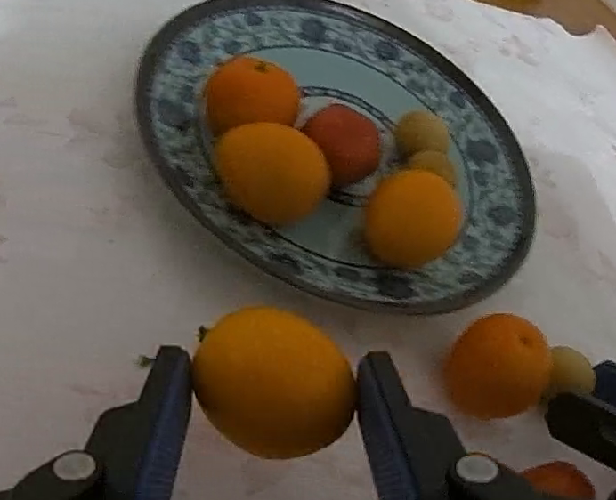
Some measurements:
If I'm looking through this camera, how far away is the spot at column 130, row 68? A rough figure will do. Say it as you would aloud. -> eight inches
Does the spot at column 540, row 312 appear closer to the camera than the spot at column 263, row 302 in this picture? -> no
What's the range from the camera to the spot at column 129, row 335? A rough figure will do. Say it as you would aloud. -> six inches
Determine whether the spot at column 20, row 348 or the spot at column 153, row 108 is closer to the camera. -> the spot at column 20, row 348
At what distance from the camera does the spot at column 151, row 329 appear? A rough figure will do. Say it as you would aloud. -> six inches
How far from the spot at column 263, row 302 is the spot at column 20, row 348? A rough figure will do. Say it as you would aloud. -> three inches
